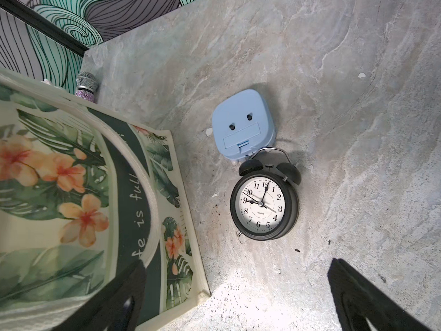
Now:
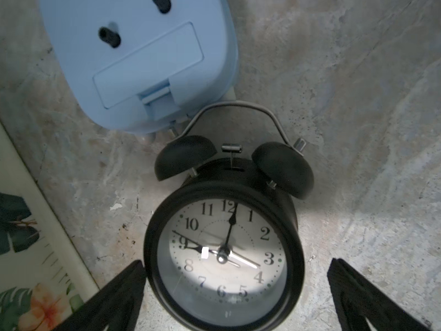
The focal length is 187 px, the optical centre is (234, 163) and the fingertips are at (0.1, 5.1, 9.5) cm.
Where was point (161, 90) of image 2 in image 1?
[245, 143]
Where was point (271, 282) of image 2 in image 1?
[280, 220]
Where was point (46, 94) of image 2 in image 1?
[197, 146]
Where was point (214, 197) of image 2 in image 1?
[260, 180]
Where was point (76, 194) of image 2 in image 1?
[198, 189]
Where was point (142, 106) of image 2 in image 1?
[238, 148]
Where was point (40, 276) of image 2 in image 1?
[178, 222]
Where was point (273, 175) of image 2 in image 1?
[283, 174]
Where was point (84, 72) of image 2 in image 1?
[221, 137]
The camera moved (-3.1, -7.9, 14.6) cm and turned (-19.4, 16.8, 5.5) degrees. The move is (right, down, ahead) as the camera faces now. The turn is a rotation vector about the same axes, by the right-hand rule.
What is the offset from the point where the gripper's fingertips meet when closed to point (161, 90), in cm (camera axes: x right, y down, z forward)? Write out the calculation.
Same point in image 1: (245, 143)
Lens distortion: small
With the camera's turn undone = (245, 143) rotated by (19.4, -16.8, -5.5) degrees = (181, 73)
Disparity in x = 181 - 161 = 20 px
Pixels from centre = 181 - 234 = -53 px
Depth = (focal length * move right - pixels from centre * move ahead) / disparity = (187 * (-3.1) - (-53) * 14.6) / 20 = (-579.7 - (-773.8)) / 20 = 194.1 / 20 = 9.7 cm
Right of the camera: about -3.8 cm
Down from the camera: about -3.5 cm
Offset = (right, down, depth) - fingertips = (-3.8, -3.5, 9.7) - (0.1, 5.1, 9.5) = (-3.9, -8.6, 0.2) cm
Between the fingers? no
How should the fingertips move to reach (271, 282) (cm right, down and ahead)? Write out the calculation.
Same point in image 1: (280, 220)
Lens distortion: small
With the camera's turn undone = (280, 220) rotated by (19.4, -16.8, -5.5) degrees = (225, 152)
Disparity in y = 152 - 282 = -130 px
Pixels from centre = 152 - 163 = -11 px
Depth = (focal length * move down - pixels from centre * move ahead) / disparity = (187 * (-7.9) - (-11) * 14.6) / (-130) = (-1477.3 - (-160.6)) / (-130) = -1316.7 / (-130) = 10.1 cm
Right of the camera: about 2.1 cm
Down from the camera: about 5.9 cm
Offset = (right, down, depth) - fingertips = (2.1, 5.9, 10.1) - (0.1, 5.1, 9.5) = (2.0, 0.8, 0.6) cm
Between the fingers? maybe
